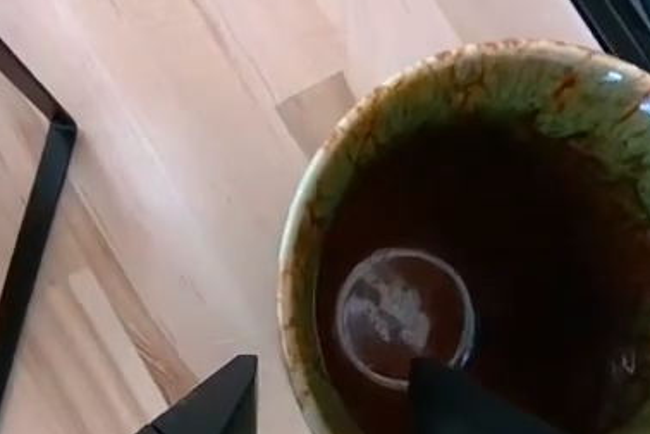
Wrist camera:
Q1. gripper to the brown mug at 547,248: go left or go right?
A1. right

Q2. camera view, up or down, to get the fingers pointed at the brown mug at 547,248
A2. up

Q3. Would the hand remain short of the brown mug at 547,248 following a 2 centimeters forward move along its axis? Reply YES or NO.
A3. YES

